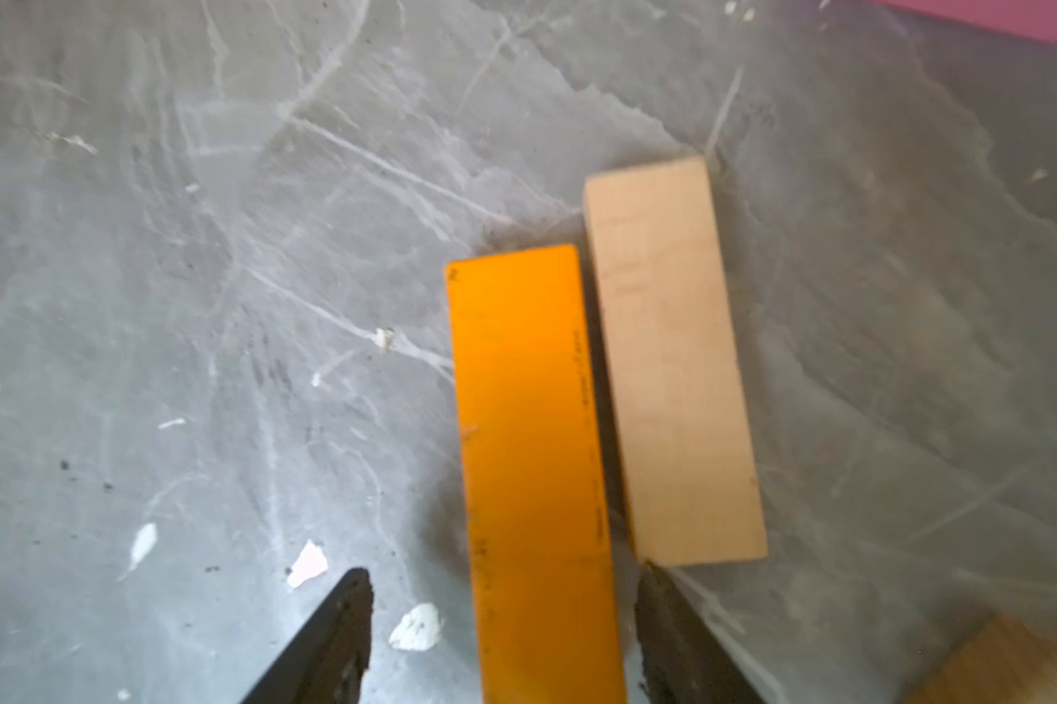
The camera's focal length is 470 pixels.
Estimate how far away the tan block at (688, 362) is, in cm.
9.0
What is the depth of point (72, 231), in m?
0.128
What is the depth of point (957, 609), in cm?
9.8
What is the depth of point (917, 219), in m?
0.106
